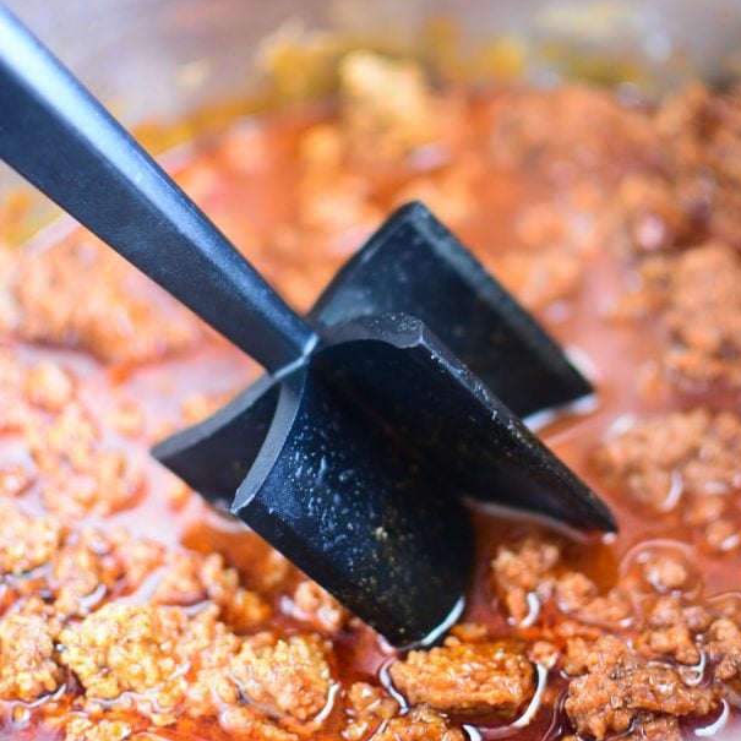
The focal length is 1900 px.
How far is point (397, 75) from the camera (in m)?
0.396
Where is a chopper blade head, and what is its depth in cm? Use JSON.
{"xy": [456, 421], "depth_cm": 30.5}
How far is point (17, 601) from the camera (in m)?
0.316
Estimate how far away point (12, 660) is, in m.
0.305
